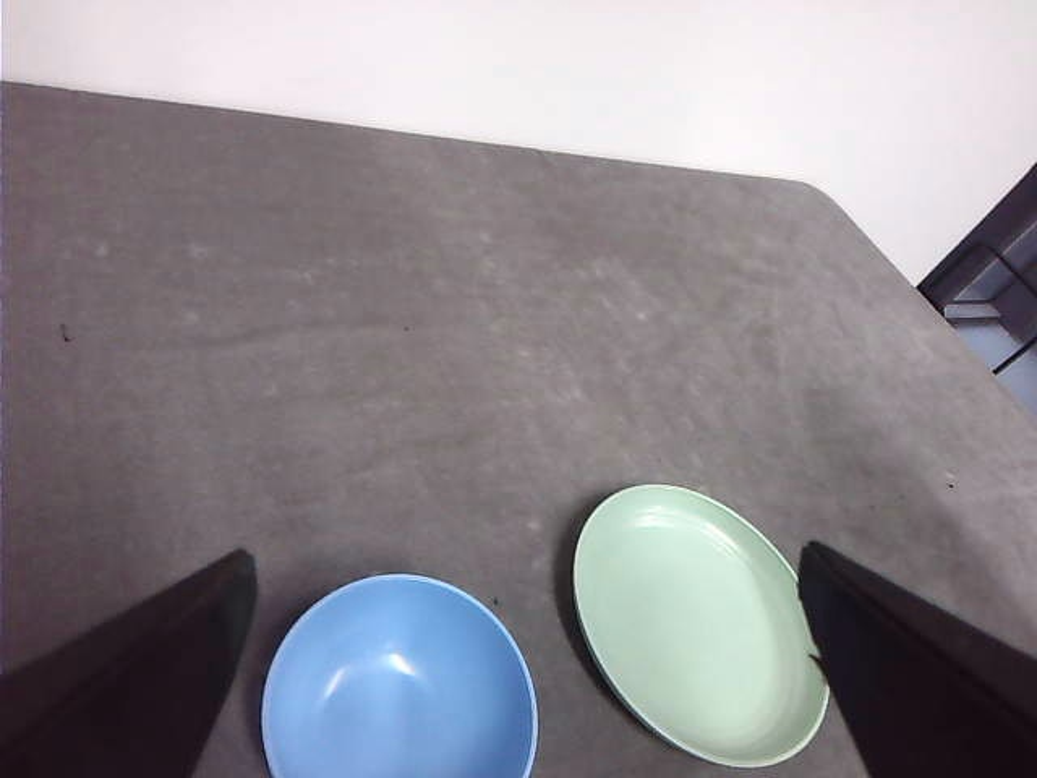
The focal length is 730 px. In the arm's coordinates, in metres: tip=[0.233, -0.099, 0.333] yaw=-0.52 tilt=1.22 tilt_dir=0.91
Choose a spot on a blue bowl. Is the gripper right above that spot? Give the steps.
Blue bowl: at (399, 681)
Going straight down, the gripper lands: below the picture
Error right in the picture: about 0.032 m
Error up in the picture: about 0.125 m
Picture right, in the arm's axes = (cos(yaw), sin(yaw)) = (cos(-0.52), sin(-0.52)) = (0.868, -0.497)
Picture up, in the arm's axes = (-sin(yaw), cos(yaw)) = (0.497, 0.868)
Move = error right * picture right + error up * picture up = 0.032 * (0.868, -0.497) + 0.125 * (0.497, 0.868) = (0.090, 0.093) m
Goal = tip + move = (0.233, -0.099) + (0.090, 0.093) = (0.323, -0.006) m
Distance to move = sqrt(0.090^2 + 0.093^2) = 0.129 m
Lined up (within 0.02 m)? 0.129 >= 0.02, so no
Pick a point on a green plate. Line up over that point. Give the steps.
Green plate: at (700, 623)
Going straight down, the gripper lands: below the picture
Error right in the picture: about 0.239 m
Error up in the picture: about 0.204 m
Picture right, in the arm's axes = (cos(yaw), sin(yaw)) = (cos(-0.52), sin(-0.52)) = (0.868, -0.497)
Picture up, in the arm's axes = (-sin(yaw), cos(yaw)) = (0.497, 0.868)
Move = error right * picture right + error up * picture up = 0.239 * (0.868, -0.497) + 0.204 * (0.497, 0.868) = (0.309, 0.058) m
Goal = tip + move = (0.233, -0.099) + (0.309, 0.058) = (0.542, -0.041) m
Distance to move = sqrt(0.309^2 + 0.058^2) = 0.314 m
Lined up already (within 0.02 m)? 0.314 >= 0.02, so no
